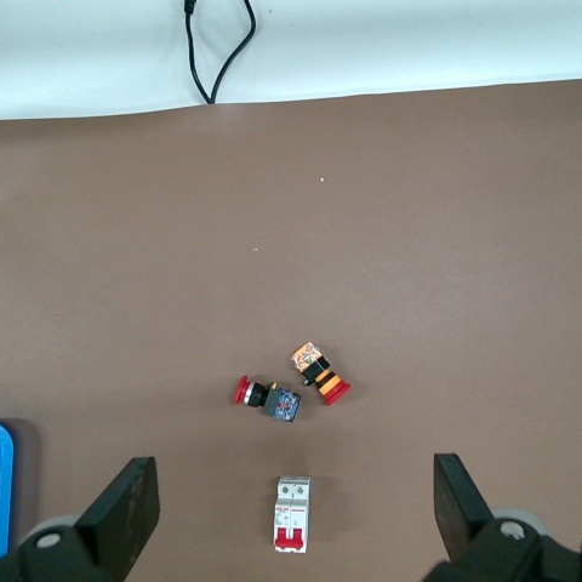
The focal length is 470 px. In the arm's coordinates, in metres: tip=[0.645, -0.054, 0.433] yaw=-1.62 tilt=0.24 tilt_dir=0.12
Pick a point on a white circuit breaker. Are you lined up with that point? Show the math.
White circuit breaker: pixel (290, 532)
Where the gripper would land: (329, 381)
Offset right in the picture ≈ -0.044 m
Offset up in the picture ≈ -0.163 m
Picture right, in the arm's axes = (cos(yaw), sin(yaw)) = (cos(-1.62), sin(-1.62)) = (-0.049, -0.999)
Picture up, in the arm's axes = (-sin(yaw), cos(yaw)) = (0.999, -0.049)
Move = offset right × picture right + offset up × picture up = -0.044 × (-0.049, -0.999) + (-0.163) × (0.999, -0.049) = (-0.161, 0.052) m
New position = tip + move = (0.645, -0.054) + (-0.161, 0.052) = (0.484, -0.002) m
Length of the move = √((-0.161)² + 0.052²) = 0.169 m
Lined up (within 0.02 m)? 0.169 ≥ 0.02, so no
